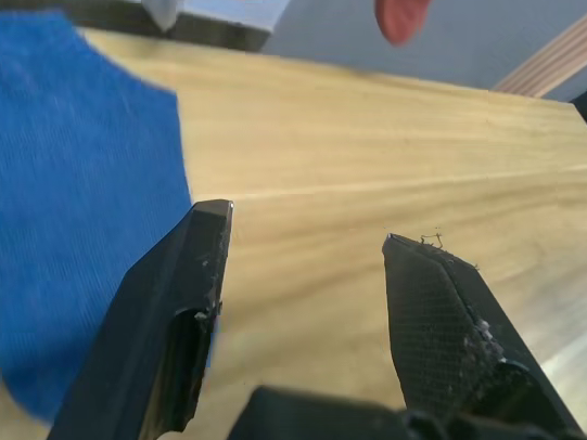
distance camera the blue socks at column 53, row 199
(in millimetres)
Roughly 171 millimetres.

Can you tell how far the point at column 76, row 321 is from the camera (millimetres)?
Roughly 153 millimetres.

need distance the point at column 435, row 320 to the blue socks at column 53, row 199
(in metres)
Roughly 0.156 metres.

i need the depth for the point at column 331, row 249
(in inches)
Roughly 10.1 inches.

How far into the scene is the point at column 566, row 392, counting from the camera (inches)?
Roughly 11.2 inches.

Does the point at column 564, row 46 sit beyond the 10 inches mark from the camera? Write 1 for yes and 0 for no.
1

